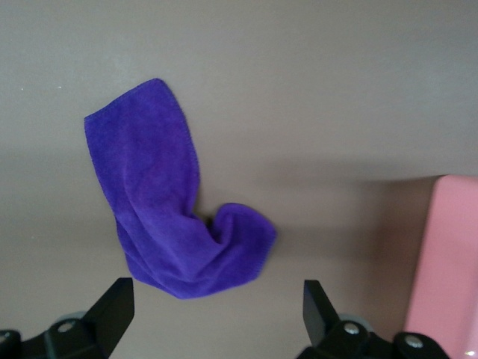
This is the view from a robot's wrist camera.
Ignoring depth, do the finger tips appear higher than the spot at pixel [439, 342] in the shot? yes
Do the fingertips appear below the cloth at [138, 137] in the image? yes
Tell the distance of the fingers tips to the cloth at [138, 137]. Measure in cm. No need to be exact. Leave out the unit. 20
